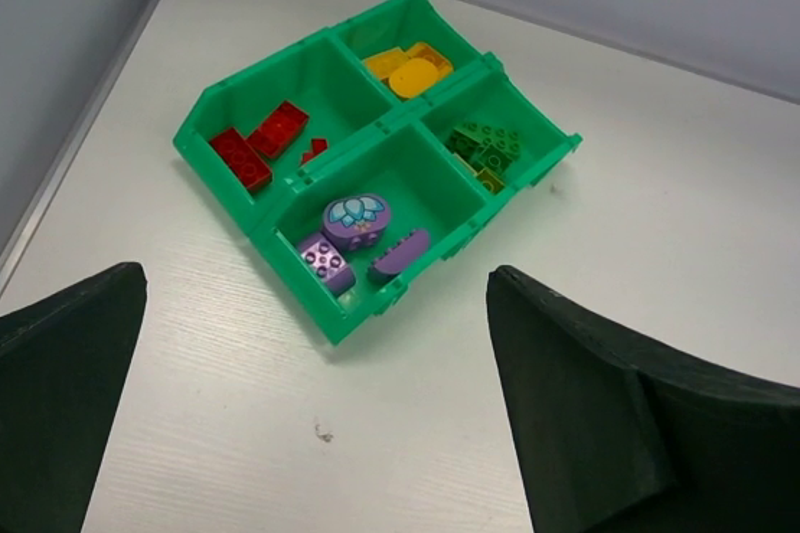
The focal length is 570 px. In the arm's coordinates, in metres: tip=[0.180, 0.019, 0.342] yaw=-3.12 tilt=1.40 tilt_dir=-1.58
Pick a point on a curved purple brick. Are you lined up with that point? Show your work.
Curved purple brick: at (411, 248)
Where the gripper would land, going straight down: (247, 441)
Offset right in the picture ≈ 0.129 m
Offset up in the picture ≈ 0.158 m
Picture right, in the arm's axes = (cos(yaw), sin(yaw)) = (cos(-3.12), sin(-3.12)) = (-1.000, -0.022)
Picture up, in the arm's axes = (-sin(yaw), cos(yaw)) = (0.022, -1.000)
Move = offset right × picture right + offset up × picture up = 0.129 × (-1.000, -0.022) + 0.158 × (0.022, -1.000) = (-0.126, -0.161) m
Target = tip + move = (0.180, 0.019) + (-0.126, -0.161) = (0.054, -0.142) m
Distance to move = √((-0.126)² + (-0.161)²) = 0.204 m
Lined up (within 0.02 m)? 0.204 ≥ 0.02, so no
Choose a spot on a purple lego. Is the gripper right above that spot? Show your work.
Purple lego: at (356, 222)
Where the gripper would land, going straight down: (247, 441)
Offset right in the picture ≈ 0.080 m
Offset up in the picture ≈ 0.180 m
Picture right, in the arm's axes = (cos(yaw), sin(yaw)) = (cos(-3.12), sin(-3.12)) = (-1.000, -0.022)
Picture up, in the arm's axes = (-sin(yaw), cos(yaw)) = (0.022, -1.000)
Move = offset right × picture right + offset up × picture up = 0.080 × (-1.000, -0.022) + 0.180 × (0.022, -1.000) = (-0.076, -0.182) m
Target = tip + move = (0.180, 0.019) + (-0.076, -0.182) = (0.104, -0.163) m
Distance to move = √((-0.076)² + (-0.182)²) = 0.197 m
Lined up (within 0.02 m)? 0.197 ≥ 0.02, so no
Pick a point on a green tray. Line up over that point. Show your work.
Green tray: at (388, 151)
Where the gripper would land, going straight down: (247, 441)
Offset right in the picture ≈ 0.107 m
Offset up in the picture ≈ 0.249 m
Picture right, in the arm's axes = (cos(yaw), sin(yaw)) = (cos(-3.12), sin(-3.12)) = (-1.000, -0.022)
Picture up, in the arm's axes = (-sin(yaw), cos(yaw)) = (0.022, -1.000)
Move = offset right × picture right + offset up × picture up = 0.107 × (-1.000, -0.022) + 0.249 × (0.022, -1.000) = (-0.102, -0.251) m
Target = tip + move = (0.180, 0.019) + (-0.102, -0.251) = (0.078, -0.232) m
Distance to move = √((-0.102)² + (-0.251)²) = 0.271 m
Lined up before the move (within 0.02 m)? 0.271 ≥ 0.02, so no
